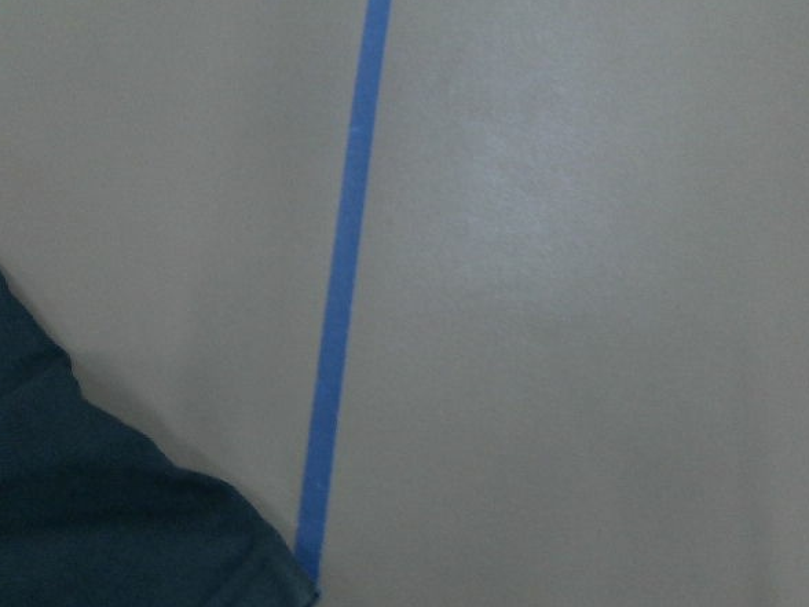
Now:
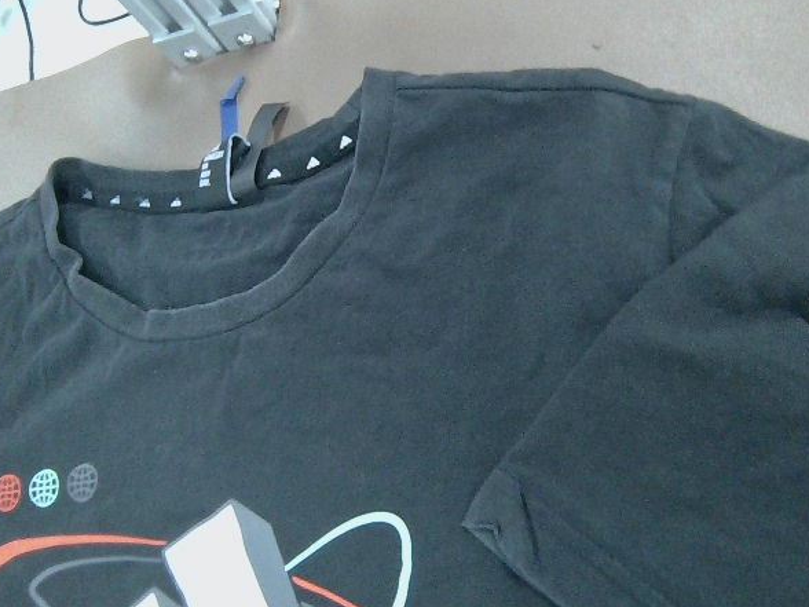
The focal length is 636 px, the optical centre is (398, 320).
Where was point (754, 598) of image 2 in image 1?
out of view
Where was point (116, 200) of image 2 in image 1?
out of view
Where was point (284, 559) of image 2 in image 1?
out of view
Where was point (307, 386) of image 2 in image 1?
out of view
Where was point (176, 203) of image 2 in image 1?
out of view
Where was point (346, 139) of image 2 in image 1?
out of view
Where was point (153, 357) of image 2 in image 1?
out of view
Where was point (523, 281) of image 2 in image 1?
out of view
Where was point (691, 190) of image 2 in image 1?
out of view
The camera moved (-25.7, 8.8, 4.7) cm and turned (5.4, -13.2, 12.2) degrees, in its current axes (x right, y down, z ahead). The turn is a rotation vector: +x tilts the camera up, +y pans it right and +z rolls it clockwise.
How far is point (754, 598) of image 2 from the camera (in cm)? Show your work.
Match in image 1: out of view, so can't triangulate
Estimated depth ≈ 19.2 cm
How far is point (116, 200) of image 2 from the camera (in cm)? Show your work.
Match in image 1: out of view, so can't triangulate
Estimated depth ≈ 34.3 cm
